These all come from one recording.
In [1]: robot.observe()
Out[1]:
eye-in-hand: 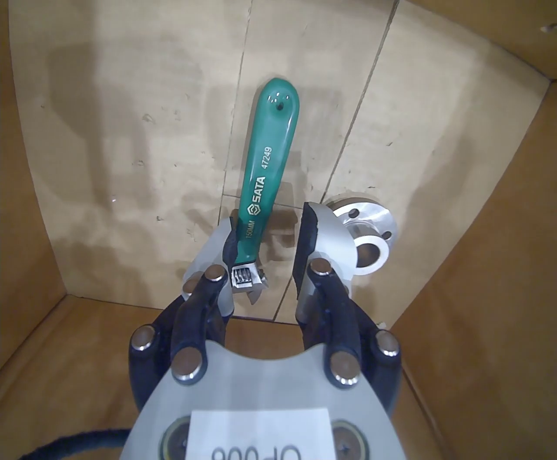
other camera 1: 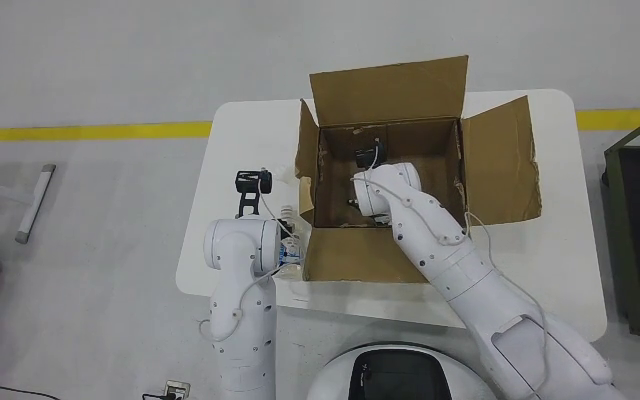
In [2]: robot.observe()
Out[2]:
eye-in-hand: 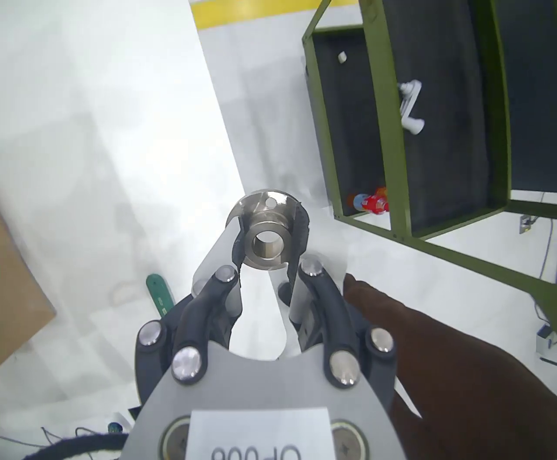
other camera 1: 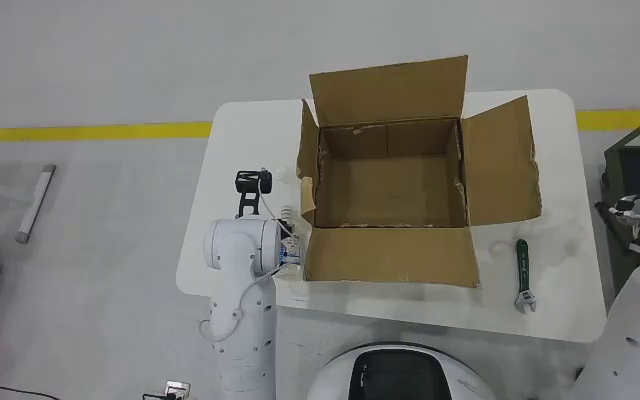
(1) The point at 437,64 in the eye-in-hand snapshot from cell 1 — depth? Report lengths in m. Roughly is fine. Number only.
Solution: 0.09
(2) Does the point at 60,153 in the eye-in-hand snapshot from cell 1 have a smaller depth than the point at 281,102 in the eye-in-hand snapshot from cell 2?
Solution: yes
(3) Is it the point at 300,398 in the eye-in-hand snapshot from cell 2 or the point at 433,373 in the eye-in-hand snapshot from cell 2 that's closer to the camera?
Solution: point at 300,398 in the eye-in-hand snapshot from cell 2
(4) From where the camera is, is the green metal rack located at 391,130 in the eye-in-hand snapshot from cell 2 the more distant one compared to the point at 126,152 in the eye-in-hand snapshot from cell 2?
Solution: yes
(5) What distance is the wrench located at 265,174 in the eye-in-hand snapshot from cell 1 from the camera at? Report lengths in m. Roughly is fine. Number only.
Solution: 0.11
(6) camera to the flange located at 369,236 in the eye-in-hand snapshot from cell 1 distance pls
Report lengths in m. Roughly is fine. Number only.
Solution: 0.12
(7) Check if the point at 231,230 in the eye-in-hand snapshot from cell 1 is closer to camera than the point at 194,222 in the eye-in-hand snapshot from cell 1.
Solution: yes
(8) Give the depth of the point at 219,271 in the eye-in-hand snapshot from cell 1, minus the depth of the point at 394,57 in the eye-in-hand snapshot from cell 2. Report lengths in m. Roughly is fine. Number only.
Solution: -0.34
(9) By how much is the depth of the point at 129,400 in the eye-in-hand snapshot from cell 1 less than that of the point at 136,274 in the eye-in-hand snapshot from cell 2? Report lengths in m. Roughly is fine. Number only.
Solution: 0.14
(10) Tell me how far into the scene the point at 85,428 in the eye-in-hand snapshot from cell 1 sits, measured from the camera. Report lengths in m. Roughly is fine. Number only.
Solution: 0.10
